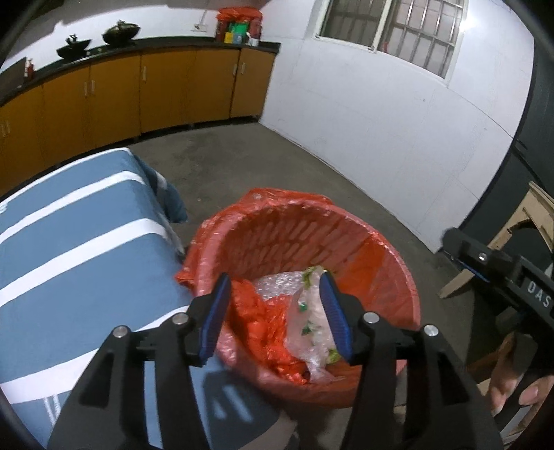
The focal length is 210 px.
Quick one: depth of the crumpled red plastic bag seen at (263, 332)? Round it.
Answer:
0.24 metres
Tell me which of the point at (394, 114) and the point at (150, 236) sits nearer to the lens.
Answer:
the point at (150, 236)
Give the range difference of the red waste basket seen at (388, 267) relative to the point at (143, 319). Round it.
Answer:
0.15 metres
Say the depth of the point at (417, 208). Round it.
Answer:
1.16 metres
Distance from camera: which is greater, the point at (398, 139) or the point at (257, 89)?
Answer:
the point at (257, 89)
I'd like the distance from the camera to the point at (318, 406). Round it.
Answer:
0.12 metres
